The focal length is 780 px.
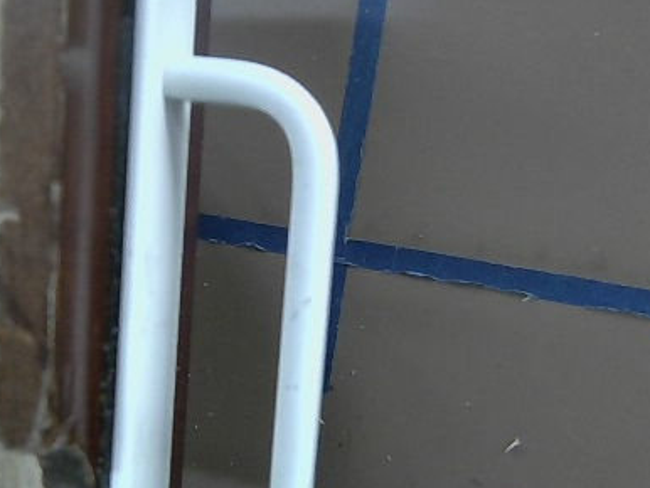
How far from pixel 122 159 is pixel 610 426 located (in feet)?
0.691

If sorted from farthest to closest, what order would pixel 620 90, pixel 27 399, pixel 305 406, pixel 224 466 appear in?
pixel 224 466, pixel 620 90, pixel 305 406, pixel 27 399

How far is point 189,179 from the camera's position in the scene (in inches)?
6.50

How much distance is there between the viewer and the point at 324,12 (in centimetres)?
27.6

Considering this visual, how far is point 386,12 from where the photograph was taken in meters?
0.272

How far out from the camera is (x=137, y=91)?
0.120 m

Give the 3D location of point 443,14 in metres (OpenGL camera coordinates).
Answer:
(0.040, 0.078, -0.269)

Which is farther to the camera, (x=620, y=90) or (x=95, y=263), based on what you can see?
(x=620, y=90)

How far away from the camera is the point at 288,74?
0.280m

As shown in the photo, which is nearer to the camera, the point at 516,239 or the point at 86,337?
the point at 86,337

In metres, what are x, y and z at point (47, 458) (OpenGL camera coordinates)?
(-0.041, -0.032, -0.115)

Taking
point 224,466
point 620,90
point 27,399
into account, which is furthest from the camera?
point 224,466

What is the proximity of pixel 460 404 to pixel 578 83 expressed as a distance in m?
0.117

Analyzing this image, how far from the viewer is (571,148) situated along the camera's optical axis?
265 millimetres

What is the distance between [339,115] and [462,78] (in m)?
0.044

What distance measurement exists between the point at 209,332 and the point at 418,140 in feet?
0.341

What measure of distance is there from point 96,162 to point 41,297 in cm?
2.1

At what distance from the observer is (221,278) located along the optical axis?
0.948 ft

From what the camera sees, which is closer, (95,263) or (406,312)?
(95,263)

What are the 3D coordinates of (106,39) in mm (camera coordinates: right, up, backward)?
(-31, 29, -112)

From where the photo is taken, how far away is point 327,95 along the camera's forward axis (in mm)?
278

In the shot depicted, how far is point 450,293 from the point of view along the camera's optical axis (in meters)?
0.275

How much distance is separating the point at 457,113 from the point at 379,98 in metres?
0.027
